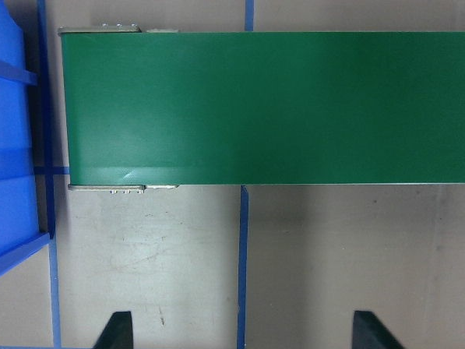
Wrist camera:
The forward offset of the blue bin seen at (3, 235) from the gripper's fingertips along the gripper's pointing direction is 206 millimetres.
The sideways correction needed to align the end effector with the blue bin is 233 millimetres to the left.
